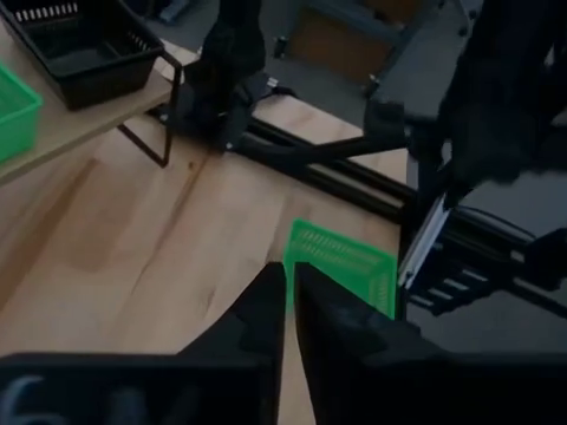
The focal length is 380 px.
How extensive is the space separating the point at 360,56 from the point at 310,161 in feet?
6.067

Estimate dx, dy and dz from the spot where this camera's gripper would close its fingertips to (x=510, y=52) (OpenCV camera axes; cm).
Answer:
(16.8, -14.1, 18.9)

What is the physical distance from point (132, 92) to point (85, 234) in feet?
0.601

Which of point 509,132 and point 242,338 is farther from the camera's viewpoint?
point 509,132

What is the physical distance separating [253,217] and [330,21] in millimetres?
1874

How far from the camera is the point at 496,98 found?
1.037 ft

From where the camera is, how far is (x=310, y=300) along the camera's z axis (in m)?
0.086

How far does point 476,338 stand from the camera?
65.41 inches

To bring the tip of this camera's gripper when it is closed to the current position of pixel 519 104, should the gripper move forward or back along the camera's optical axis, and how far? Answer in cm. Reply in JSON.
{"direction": "forward", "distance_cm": 20.8}

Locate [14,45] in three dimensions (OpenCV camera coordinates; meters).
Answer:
(-0.287, -0.179, 0.389)

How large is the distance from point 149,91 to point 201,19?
2.039 meters

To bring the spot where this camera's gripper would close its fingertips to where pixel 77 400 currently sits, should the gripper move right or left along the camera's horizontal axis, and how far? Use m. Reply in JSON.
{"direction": "left", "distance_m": 0.021}

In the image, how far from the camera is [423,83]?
2.669m

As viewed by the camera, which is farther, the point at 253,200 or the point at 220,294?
the point at 253,200

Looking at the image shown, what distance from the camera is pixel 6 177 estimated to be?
1.028ft

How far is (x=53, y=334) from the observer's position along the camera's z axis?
38.7 centimetres

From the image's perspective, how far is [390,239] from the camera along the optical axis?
0.624m

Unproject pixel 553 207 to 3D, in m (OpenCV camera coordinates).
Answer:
(1.508, -0.029, 2.231)

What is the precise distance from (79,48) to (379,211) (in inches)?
19.03

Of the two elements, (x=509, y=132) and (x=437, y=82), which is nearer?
(x=509, y=132)

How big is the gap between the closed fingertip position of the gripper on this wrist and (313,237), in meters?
0.416

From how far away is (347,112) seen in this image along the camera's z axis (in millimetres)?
2180

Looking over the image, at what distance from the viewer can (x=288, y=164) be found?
0.607 m

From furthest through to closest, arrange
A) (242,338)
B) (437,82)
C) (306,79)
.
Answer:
(437,82)
(306,79)
(242,338)

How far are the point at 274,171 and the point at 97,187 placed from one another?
0.265 metres

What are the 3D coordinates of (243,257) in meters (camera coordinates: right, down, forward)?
(-0.054, 0.061, 0.514)

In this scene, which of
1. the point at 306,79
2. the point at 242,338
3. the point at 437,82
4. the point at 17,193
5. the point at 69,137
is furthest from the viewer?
the point at 437,82
